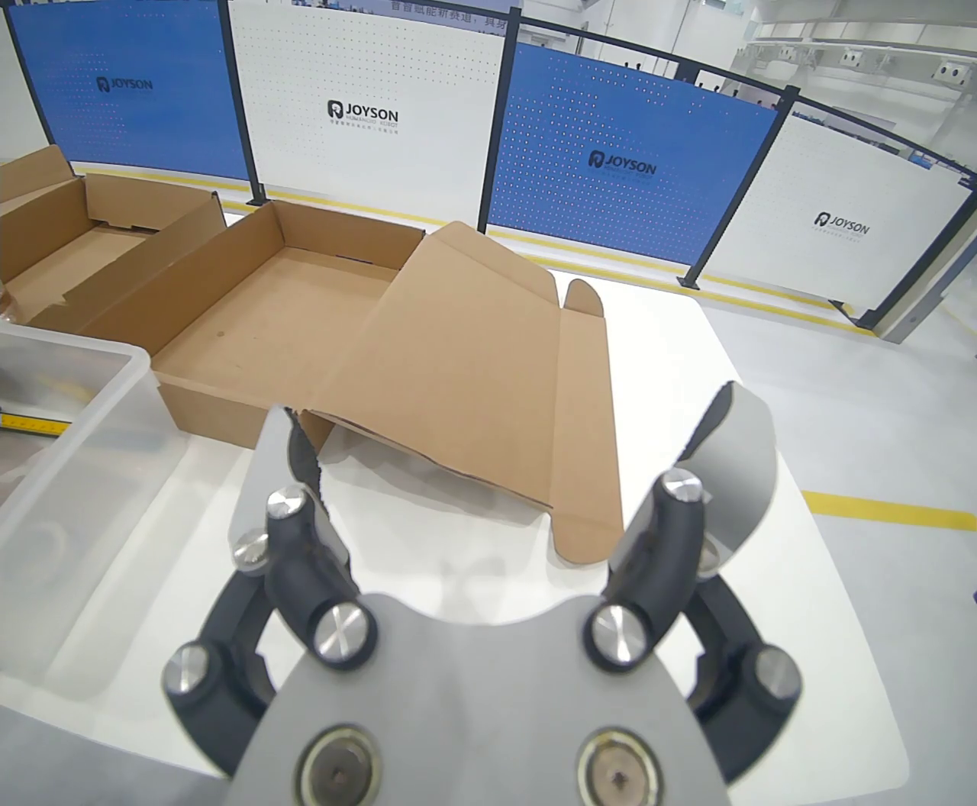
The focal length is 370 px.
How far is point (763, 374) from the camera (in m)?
1.859
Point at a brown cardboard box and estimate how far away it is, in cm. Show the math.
Pixel: (443, 345)
Endpoints: (159, 270), (613, 426)
Apparent span = √((613 − 159)² + (426 − 270)²) = 480 px
Physical span ≈ 48.1 cm
Depth = focal length × physical span ÷ apparent span = 370 × 48.1 ÷ 480 = 37.1 cm
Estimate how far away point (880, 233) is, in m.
2.099
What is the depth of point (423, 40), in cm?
175.4
